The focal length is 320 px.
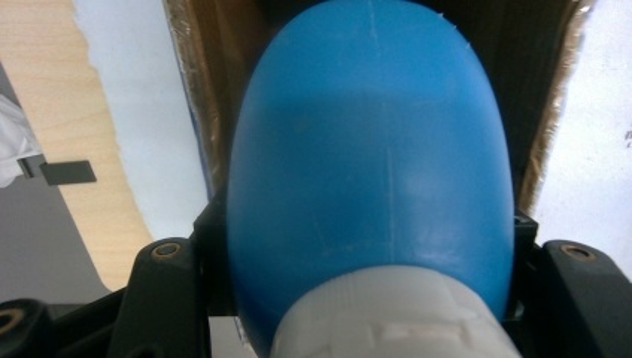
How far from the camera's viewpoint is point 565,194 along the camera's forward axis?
0.284m

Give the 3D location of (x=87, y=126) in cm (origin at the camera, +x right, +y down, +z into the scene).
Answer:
(-19.2, -4.5, 26.9)

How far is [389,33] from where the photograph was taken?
0.067 metres

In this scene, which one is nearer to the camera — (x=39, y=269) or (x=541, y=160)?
(x=541, y=160)

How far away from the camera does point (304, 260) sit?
63mm

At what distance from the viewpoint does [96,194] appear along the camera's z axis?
0.980 feet

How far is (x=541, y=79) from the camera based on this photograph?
0.087 meters

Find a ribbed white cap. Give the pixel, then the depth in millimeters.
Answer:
(394, 316), 49 millimeters

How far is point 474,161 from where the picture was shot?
64mm

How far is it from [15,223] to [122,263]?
3.375 feet

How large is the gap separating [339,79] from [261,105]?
0.057 ft

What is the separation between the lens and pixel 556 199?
0.937 feet

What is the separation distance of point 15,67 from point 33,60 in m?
0.017

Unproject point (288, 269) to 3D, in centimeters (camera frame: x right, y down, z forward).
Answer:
(-0.5, 1.8, 6.4)

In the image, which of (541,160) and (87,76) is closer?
(541,160)

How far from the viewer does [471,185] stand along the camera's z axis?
6.4 cm

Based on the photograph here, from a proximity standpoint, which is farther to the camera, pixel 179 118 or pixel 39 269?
pixel 39 269

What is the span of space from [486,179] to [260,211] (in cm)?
4.6
